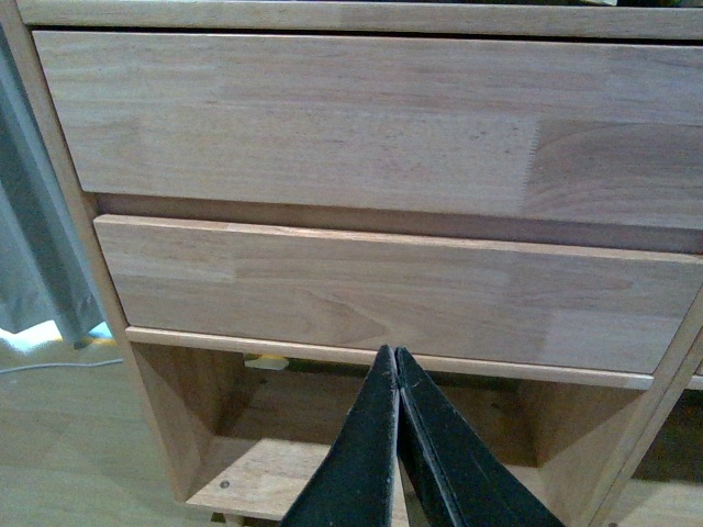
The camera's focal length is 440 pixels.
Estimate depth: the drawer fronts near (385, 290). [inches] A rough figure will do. Roughly 16 in
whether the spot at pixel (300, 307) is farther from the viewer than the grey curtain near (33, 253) No
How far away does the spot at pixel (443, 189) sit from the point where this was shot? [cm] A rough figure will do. Roughly 34 cm
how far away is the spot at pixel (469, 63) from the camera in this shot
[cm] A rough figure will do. Roughly 29 cm
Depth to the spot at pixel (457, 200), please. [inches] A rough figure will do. Roughly 14 in
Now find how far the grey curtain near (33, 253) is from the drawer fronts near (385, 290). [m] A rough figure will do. Roughly 0.91 m
